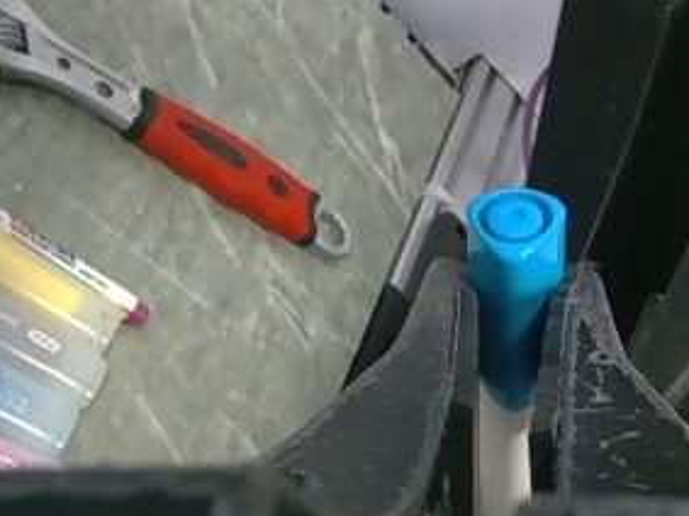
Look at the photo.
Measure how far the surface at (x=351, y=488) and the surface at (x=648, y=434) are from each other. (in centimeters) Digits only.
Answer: 2.5
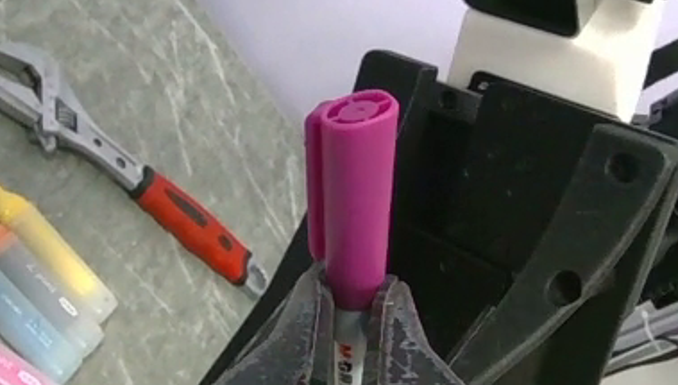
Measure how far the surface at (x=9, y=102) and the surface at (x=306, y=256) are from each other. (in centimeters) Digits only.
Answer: 34.4
